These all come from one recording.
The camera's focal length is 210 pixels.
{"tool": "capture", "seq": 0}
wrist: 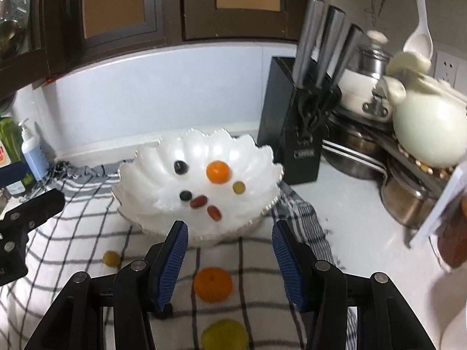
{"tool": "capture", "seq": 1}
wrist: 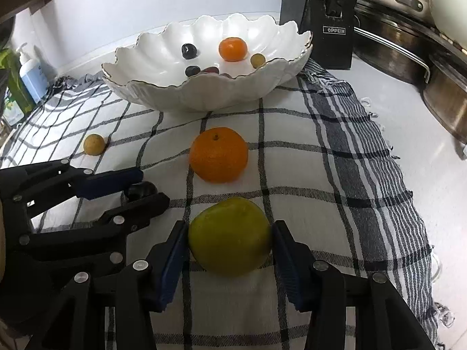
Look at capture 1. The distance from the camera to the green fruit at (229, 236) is four inches.
